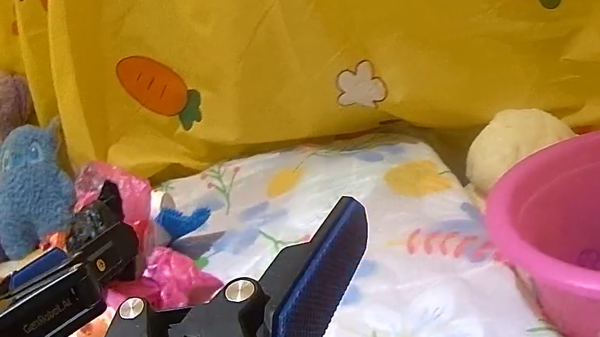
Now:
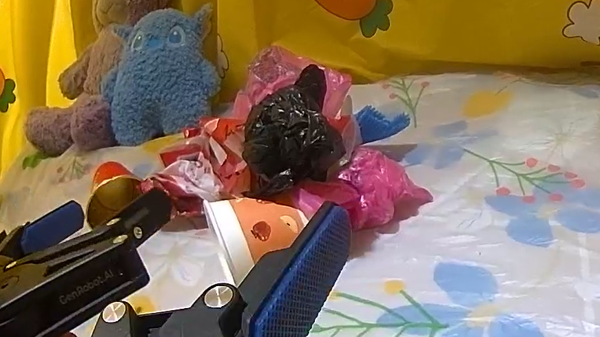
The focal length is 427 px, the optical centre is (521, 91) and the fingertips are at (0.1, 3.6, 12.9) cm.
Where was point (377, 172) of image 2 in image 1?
[167, 268]
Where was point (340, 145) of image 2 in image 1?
[141, 246]
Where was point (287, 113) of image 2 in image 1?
[81, 229]
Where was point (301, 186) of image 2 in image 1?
[108, 286]
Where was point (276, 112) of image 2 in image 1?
[76, 228]
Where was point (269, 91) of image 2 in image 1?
[83, 206]
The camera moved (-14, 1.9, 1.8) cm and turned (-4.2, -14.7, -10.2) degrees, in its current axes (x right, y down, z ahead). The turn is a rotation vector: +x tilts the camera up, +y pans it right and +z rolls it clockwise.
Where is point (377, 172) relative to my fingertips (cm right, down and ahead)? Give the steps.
In image 1: (167, 268)
Lens distortion: too large to triangulate
Depth by eye ≈ 30.4 cm
Right of the camera ≈ -10.8 cm
Down from the camera ≈ 6.2 cm
From the fingertips = (right, down, depth) − fingertips = (-10.8, 6.2, 30.4) − (0.1, 3.6, 12.9) = (-10.9, 2.6, 17.5) cm
Would the fingertips close on that exact spot? no
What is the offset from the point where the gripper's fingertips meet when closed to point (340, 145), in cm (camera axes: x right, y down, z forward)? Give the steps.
In image 1: (141, 246)
Lens distortion: too large to triangulate
Depth by eye ≈ 25.9 cm
Right of the camera ≈ -11.8 cm
Down from the camera ≈ 3.5 cm
From the fingertips = (right, down, depth) − fingertips = (-11.8, 3.5, 25.9) − (0.1, 3.6, 12.9) = (-11.9, -0.1, 13.0) cm
Would the fingertips close on that exact spot? no
